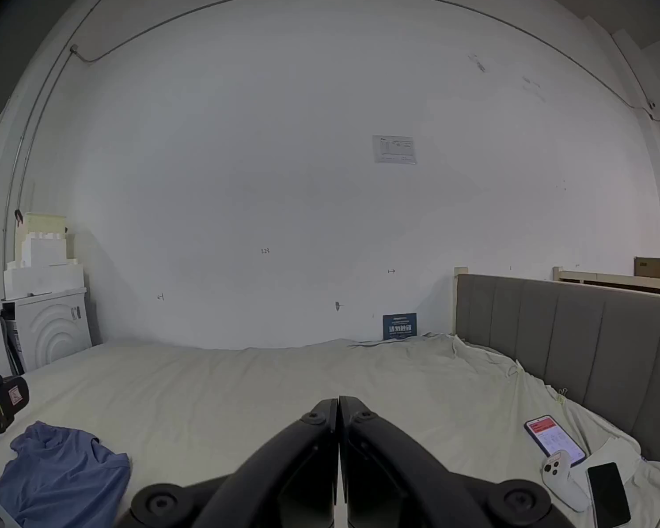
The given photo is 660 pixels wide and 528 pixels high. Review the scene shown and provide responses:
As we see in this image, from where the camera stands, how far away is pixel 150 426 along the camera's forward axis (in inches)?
16.88

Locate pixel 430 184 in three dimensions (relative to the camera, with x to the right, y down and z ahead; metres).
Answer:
(0.513, -0.425, 1.206)

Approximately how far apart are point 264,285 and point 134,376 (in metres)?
0.722

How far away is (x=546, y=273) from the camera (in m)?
1.204

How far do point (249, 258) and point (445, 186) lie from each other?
1.072 metres

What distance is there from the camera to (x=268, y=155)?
1202 mm

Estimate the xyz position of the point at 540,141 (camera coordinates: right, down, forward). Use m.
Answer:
(1.429, -0.907, 1.210)

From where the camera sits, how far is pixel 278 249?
119.8cm

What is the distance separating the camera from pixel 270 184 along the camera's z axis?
1201mm

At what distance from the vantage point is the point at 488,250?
1204 mm

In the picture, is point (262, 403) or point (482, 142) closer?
point (262, 403)

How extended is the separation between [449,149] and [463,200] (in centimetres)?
29.7

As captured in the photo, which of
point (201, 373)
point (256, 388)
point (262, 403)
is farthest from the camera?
point (201, 373)

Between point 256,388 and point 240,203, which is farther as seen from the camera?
point 240,203

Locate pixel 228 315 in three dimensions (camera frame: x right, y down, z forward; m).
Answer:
(-0.517, 0.254, 1.191)

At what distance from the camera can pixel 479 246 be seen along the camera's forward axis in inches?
47.41

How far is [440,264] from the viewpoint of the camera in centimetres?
120.2

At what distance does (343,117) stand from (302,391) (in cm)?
128.4

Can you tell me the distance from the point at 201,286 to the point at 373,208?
0.958 m

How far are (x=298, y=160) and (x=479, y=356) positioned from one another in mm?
1179

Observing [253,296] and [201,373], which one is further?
[253,296]

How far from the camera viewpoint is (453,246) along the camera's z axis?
120.3 cm

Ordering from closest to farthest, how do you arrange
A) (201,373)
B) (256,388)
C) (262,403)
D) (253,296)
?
(262,403), (256,388), (201,373), (253,296)
